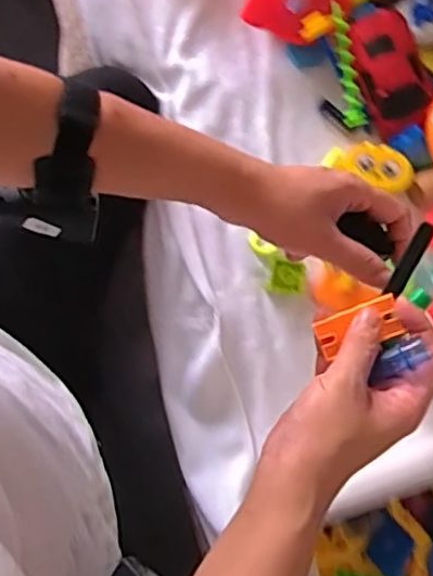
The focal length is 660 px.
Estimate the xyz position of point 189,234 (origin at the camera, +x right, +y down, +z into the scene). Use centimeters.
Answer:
(-2.7, -5.2, 63.7)

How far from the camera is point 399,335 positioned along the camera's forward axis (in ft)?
1.430

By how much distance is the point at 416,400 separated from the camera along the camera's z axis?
1.365ft

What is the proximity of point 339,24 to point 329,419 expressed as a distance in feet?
1.349

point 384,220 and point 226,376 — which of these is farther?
point 226,376

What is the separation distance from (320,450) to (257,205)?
15.4cm

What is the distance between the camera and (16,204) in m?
0.423

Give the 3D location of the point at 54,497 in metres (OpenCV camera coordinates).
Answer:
(-0.105, 0.135, 0.429)

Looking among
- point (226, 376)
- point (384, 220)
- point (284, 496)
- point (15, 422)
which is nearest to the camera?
point (284, 496)

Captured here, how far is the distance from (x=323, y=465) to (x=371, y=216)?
0.597 ft

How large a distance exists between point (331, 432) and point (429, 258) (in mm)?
311

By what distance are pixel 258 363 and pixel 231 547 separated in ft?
0.824

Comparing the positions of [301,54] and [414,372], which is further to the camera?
[301,54]

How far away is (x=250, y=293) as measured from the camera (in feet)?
2.063

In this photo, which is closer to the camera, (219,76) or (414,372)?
(414,372)

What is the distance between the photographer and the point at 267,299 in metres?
0.632

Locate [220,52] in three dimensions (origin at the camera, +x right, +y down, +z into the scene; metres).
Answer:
(0.004, -0.243, 0.671)

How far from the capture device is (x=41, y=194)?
0.402m

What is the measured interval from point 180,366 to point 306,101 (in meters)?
0.294

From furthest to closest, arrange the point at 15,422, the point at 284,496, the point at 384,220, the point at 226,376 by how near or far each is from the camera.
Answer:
the point at 226,376 → the point at 384,220 → the point at 15,422 → the point at 284,496

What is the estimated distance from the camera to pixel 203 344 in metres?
0.631

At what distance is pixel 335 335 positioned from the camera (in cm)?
43.9

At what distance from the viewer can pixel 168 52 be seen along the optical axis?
655 mm
